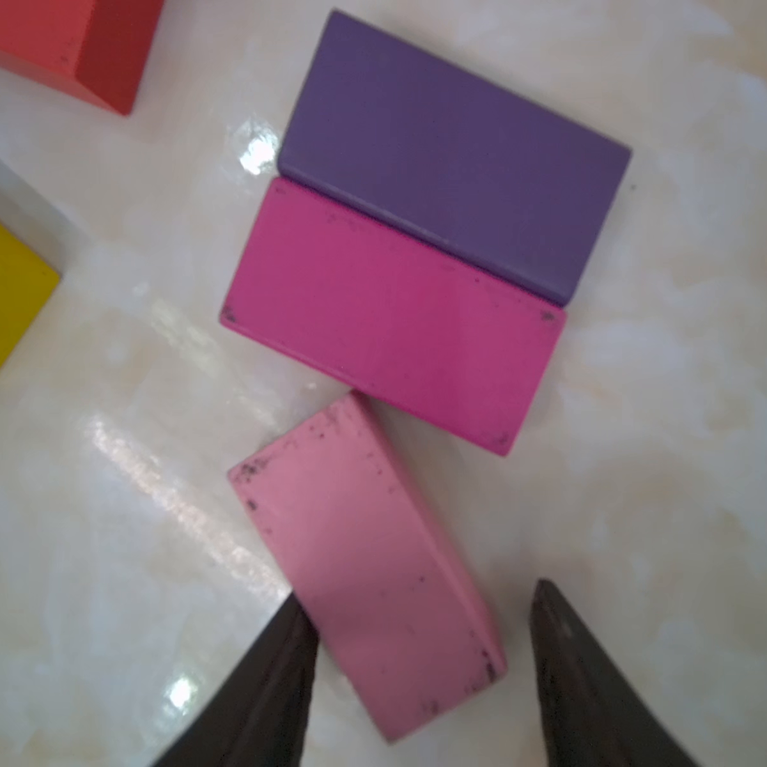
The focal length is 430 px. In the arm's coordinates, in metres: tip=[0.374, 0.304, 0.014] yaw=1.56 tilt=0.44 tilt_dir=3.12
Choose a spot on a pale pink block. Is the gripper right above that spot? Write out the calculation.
Pale pink block: at (362, 551)
Going straight down, the gripper lands at: (426, 612)
Gap right in the image ≈ -0.012 m
Gap up in the image ≈ 0.019 m
Image right, in the arm's axes = (cos(yaw), sin(yaw)) = (cos(1.56), sin(1.56)) = (0.011, 1.000)
Image up, in the arm's axes = (-sin(yaw), cos(yaw)) = (-1.000, 0.011)
Move = gap right × image right + gap up × image up = -0.012 × (0.011, 1.000) + 0.019 × (-1.000, 0.011) = (-0.019, -0.012) m
Target = tip + move = (0.374, 0.304) + (-0.019, -0.012) = (0.355, 0.292) m
Length of the move = √((-0.019)² + (-0.012)²) = 0.022 m
Lined up (within 0.02 m)? 0.022 ≥ 0.02, so no
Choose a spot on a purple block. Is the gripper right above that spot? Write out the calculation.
Purple block: at (456, 153)
Going straight down, the gripper lands at: (426, 612)
Gap right in the image ≈ 0.005 m
Gap up in the image ≈ 0.088 m
Image right, in the arm's axes = (cos(yaw), sin(yaw)) = (cos(1.56), sin(1.56)) = (0.011, 1.000)
Image up, in the arm's axes = (-sin(yaw), cos(yaw)) = (-1.000, 0.011)
Move = gap right × image right + gap up × image up = 0.005 × (0.011, 1.000) + 0.088 × (-1.000, 0.011) = (-0.088, 0.006) m
Target = tip + move = (0.374, 0.304) + (-0.088, 0.006) = (0.286, 0.310) m
Length of the move = √((-0.088)² + 0.006²) = 0.088 m
Lined up (within 0.02 m)? 0.088 ≥ 0.02, so no
